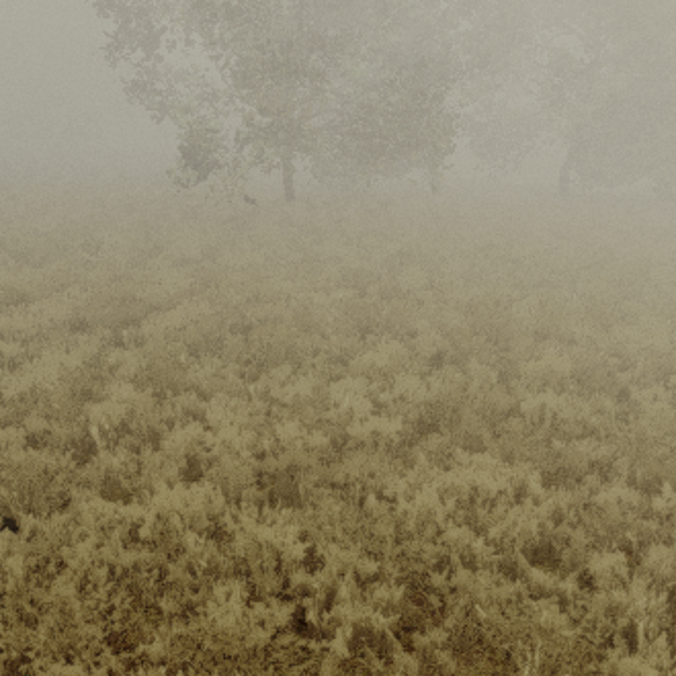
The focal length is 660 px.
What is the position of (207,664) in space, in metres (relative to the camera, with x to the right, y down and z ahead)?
(-0.73, 1.84, 3.51)

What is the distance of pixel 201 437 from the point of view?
22.1ft

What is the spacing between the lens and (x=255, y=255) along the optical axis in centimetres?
1511

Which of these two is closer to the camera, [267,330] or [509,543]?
[509,543]

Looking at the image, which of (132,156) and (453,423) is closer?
(453,423)

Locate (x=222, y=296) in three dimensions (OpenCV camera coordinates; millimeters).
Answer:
(-2059, -685, 11592)

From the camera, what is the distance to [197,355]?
32.3 ft

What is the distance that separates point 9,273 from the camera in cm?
1289

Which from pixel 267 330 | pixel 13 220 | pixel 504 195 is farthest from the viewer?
pixel 504 195

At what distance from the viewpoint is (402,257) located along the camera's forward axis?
16.3 m

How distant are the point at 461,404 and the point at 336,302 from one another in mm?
5291

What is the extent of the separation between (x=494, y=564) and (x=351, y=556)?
4.03ft

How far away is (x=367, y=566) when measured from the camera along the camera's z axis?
454 cm

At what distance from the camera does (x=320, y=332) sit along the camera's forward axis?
10.1m

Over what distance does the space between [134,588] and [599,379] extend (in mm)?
6230

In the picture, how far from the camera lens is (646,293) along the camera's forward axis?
46.3 ft

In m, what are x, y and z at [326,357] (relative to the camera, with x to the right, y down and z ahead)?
(-0.16, 0.30, 8.70)

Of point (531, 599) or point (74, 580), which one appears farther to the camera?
point (531, 599)

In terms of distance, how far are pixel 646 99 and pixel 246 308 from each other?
24.2 metres

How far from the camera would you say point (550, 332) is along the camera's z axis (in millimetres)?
10758

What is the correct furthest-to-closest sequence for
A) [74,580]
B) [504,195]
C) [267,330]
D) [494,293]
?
[504,195] > [494,293] > [267,330] > [74,580]

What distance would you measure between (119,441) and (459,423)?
150 inches

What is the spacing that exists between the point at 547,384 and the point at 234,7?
16.0 m
